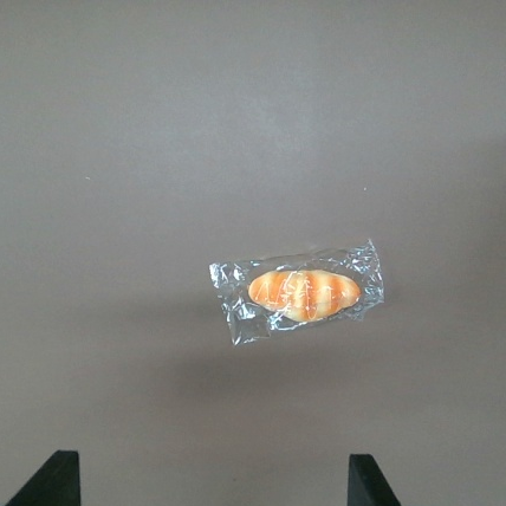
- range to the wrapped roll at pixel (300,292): 55.6 cm
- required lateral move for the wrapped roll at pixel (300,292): Right
